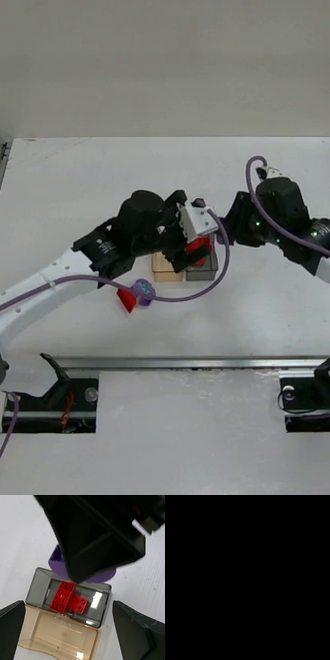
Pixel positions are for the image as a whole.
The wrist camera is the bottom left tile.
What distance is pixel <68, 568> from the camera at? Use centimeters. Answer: roughly 14 centimeters
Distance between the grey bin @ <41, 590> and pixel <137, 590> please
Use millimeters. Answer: roughly 206 millimeters
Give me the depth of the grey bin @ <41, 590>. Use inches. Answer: roughly 14 inches
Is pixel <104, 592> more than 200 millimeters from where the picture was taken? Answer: yes
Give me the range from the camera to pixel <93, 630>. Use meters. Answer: roughly 0.34 meters
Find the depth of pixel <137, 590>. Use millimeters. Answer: roughly 338 millimeters
